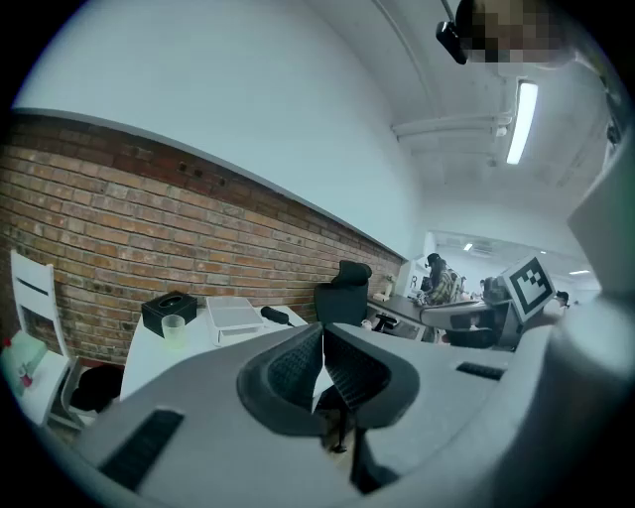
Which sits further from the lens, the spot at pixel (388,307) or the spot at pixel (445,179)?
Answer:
The spot at pixel (445,179).
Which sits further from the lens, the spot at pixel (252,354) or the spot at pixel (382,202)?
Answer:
The spot at pixel (382,202).
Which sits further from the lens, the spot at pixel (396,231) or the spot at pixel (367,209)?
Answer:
The spot at pixel (396,231).
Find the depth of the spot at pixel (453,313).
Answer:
0.14 meters.
